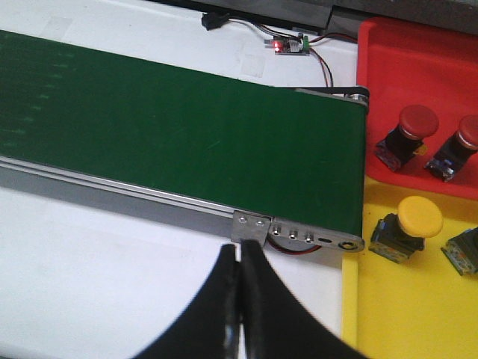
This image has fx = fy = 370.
If the arm reached for the image centre instead of the yellow tray at [412, 310], which way would it be off from the yellow tray at [412, 310], right or left?
=> left
Would swinging the camera left bring the red button at [419, 121] closer to the middle of the image?
=> no
Would the yellow tray at [412, 310] be right of centre in a horizontally flipped copy of this image?
=> no
